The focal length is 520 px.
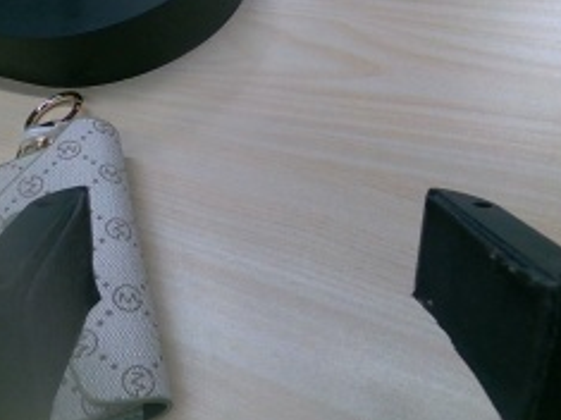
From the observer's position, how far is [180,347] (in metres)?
0.160

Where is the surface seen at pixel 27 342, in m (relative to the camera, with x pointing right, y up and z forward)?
(-0.034, -0.018, 0.066)

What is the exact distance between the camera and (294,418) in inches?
5.81

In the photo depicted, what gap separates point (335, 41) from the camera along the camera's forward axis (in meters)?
0.230

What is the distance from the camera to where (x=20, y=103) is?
8.97 inches

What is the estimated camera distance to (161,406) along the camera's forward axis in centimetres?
14.6

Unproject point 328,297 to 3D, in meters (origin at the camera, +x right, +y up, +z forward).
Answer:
(0.014, -0.027, 0.166)

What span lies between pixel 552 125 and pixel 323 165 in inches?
3.18

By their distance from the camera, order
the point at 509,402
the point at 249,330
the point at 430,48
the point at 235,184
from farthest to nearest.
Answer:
the point at 430,48, the point at 235,184, the point at 249,330, the point at 509,402

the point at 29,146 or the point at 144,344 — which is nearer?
the point at 144,344

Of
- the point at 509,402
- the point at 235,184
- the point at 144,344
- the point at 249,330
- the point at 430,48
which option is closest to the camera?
the point at 509,402

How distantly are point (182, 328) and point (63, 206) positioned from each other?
8.5cm

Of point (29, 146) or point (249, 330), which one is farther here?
point (29, 146)

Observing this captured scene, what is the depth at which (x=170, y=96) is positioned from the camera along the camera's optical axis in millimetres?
221

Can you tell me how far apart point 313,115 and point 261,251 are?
0.207 ft

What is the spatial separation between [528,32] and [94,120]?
0.178 m

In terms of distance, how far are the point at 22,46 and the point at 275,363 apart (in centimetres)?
17.0

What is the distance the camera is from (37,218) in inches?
3.28

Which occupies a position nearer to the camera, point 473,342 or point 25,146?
point 473,342

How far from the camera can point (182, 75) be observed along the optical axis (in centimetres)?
22.8

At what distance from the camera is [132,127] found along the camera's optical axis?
21.3 centimetres

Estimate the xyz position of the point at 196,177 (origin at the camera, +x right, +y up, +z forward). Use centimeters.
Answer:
(-3.2, 1.2, 19.6)

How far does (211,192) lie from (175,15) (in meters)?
0.084
